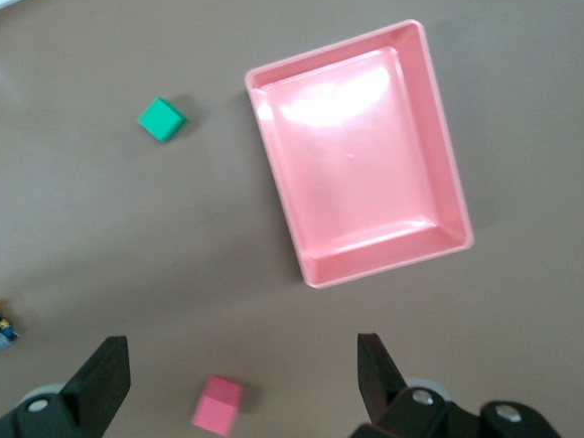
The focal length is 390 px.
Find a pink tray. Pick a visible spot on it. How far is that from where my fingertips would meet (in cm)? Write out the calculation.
Where the fingertips would meet: at (243, 339), depth ≈ 16.4 cm
Pink tray: at (350, 118), depth ≈ 62.4 cm
Ahead = object depth − fingertip depth = 62.4 − 16.4 = 46.0 cm
Right of the fingertips ≈ 14.2 cm
Down from the fingertips ≈ -18.7 cm
Straight-line distance = √(ahead² + right² + down²) = √(46.0² + 14.2² + (-18.7)²) = 51.6 cm
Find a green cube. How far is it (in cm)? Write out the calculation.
Location: (160, 120)
Edge pixels: (148, 107), (175, 132)
Apparent size = √((175 − 148)² + (132 − 107)²) = 37 px
True size ≈ 5.4 cm
Distance = focal length × true size / apparent size = 390 × 5.4 / 37 = 56.9 cm
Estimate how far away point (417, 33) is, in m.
0.516
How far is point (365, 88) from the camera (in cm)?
61.5
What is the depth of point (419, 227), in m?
0.644
